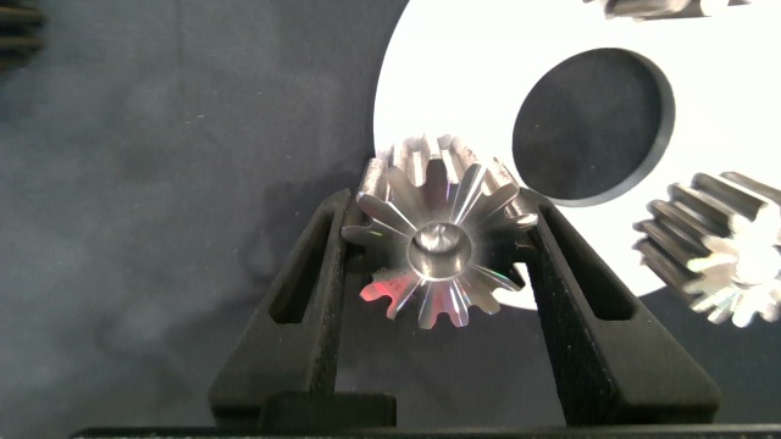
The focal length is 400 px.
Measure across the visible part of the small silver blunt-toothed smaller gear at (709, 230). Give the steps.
Real size ~ 4.5 cm
Opposite edges: (709, 176), (709, 317)
Apparent size = 317 - 176 = 141 px
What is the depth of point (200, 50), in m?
0.123
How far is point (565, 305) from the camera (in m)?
0.084
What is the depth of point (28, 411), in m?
0.199
